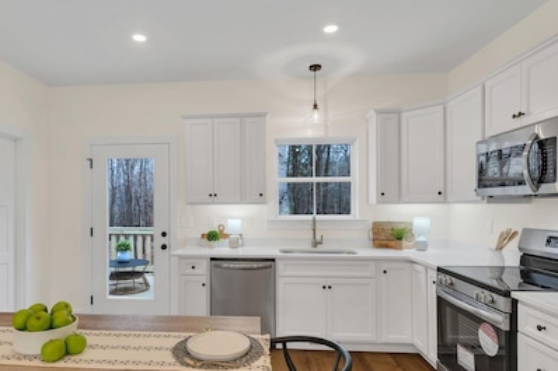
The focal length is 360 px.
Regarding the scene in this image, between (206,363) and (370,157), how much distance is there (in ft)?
9.99

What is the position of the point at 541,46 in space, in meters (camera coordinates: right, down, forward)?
(1.55, -0.83, 2.45)

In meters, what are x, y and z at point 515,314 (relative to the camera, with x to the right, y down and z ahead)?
(1.23, 0.69, 2.09)

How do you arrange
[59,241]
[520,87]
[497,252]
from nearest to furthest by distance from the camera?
[520,87] → [497,252] → [59,241]

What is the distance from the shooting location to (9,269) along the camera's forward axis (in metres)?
3.32

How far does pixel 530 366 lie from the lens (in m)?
2.00

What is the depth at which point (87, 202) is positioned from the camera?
3874mm

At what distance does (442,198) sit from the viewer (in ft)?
11.6

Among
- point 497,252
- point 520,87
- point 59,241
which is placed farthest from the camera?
point 59,241

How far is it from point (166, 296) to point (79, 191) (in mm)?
1560

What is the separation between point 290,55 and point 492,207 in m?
2.18

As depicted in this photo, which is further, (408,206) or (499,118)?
(408,206)

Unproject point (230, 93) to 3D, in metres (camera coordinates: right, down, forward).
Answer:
(-0.57, -1.02, 4.04)

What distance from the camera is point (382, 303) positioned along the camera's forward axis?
3.41 meters

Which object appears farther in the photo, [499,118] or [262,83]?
[262,83]

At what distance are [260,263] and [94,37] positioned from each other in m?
2.42

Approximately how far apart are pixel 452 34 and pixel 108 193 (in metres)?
3.65

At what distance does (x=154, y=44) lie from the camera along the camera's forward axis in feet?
10.00

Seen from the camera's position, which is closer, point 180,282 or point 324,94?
point 180,282

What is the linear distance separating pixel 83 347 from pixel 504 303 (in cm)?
211

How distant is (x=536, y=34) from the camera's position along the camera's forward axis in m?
2.91

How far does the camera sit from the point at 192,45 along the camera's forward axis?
3117 millimetres

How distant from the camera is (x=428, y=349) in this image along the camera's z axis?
10.2ft
